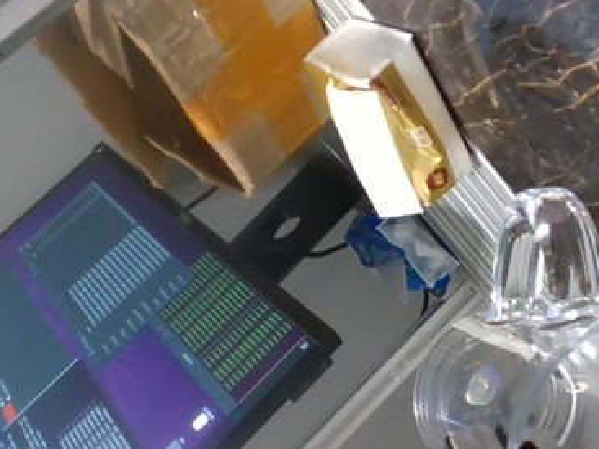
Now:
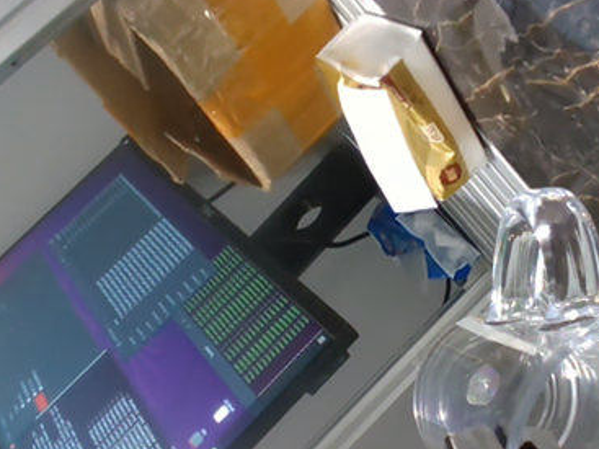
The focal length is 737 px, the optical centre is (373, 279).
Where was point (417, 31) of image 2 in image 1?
[407, 35]
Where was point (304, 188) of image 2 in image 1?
[282, 198]
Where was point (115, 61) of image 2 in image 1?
[98, 60]
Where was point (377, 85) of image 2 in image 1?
[367, 87]
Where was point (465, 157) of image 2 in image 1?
[452, 162]
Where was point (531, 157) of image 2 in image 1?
[518, 162]
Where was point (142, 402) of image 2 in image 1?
[117, 411]
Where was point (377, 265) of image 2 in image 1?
[356, 276]
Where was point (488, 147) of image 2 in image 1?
[474, 153]
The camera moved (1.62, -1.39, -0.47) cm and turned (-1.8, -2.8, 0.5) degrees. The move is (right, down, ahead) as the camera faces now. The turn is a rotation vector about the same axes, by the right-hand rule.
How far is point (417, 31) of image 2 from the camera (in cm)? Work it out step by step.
In image 1: (407, 35)
Lens distortion: small
Without the rotation = (407, 35) rotated by (1.8, 2.8, -0.5) degrees = (442, 8)
Disparity in x = 442 - 417 = 25 px
Pixels from centre = 442 - 373 = 69 px
Depth = (focal length * move right - pixels from centre * move ahead) / disparity = (737 * 1.62 - 69 * (-0.47)) / 25 = (1193.94 - (-32.43)) / 25 = 1226.37 / 25 = 49.1 cm
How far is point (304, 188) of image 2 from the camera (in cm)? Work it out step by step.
In image 1: (282, 198)
Lens distortion: small
Without the rotation = (282, 198) rotated by (1.8, 2.8, -0.5) degrees = (317, 176)
Disparity in x = 317 - 304 = 13 px
Pixels from centre = 317 - 373 = -56 px
Depth = (focal length * move right - pixels from centre * move ahead) / disparity = (737 * 1.62 - (-56) * (-0.47)) / 13 = (1193.94 - 26.32) / 13 = 1167.62 / 13 = 89.8 cm
